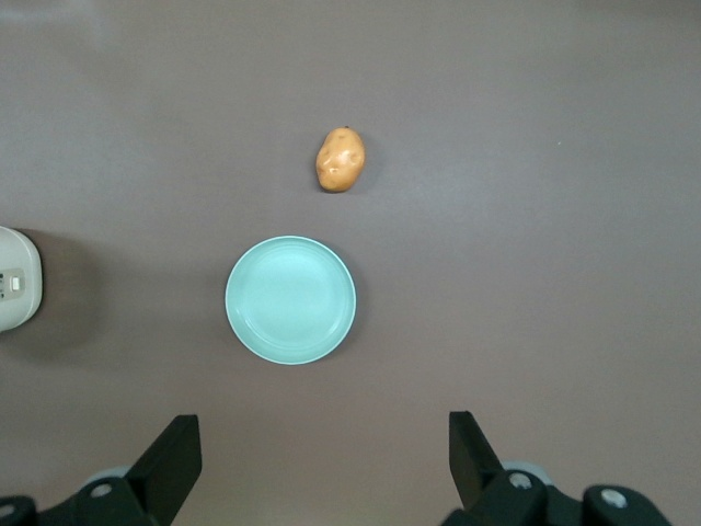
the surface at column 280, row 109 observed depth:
638 mm.
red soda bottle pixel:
Not found.
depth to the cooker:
591 mm.
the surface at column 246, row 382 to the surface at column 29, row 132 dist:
513 mm.
